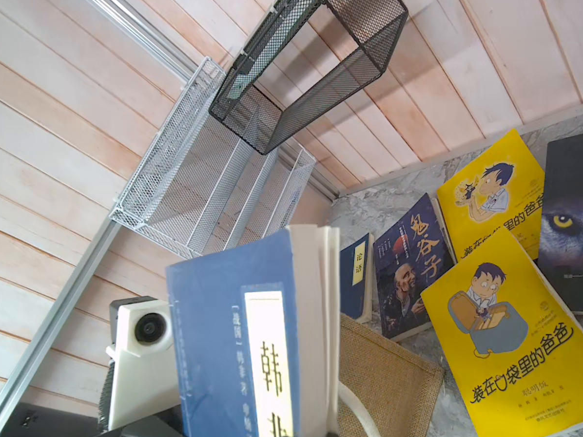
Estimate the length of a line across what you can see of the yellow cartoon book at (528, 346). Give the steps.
True size ≈ 14.8 cm
Edge pixels: (462, 396), (572, 314)
Size in pixels = √((572 - 462)² + (396 - 314)²) = 137 px
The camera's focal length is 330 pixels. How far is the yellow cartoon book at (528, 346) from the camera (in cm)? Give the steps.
Distance = focal length · true size / size in pixels = 330 · 14.8 / 137 = 35.6 cm
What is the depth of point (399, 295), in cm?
56.3
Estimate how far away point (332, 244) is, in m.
0.093
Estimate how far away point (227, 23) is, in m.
0.617
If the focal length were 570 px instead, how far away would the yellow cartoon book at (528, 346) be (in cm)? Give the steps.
Distance = focal length · true size / size in pixels = 570 · 14.8 / 137 = 61.6 cm
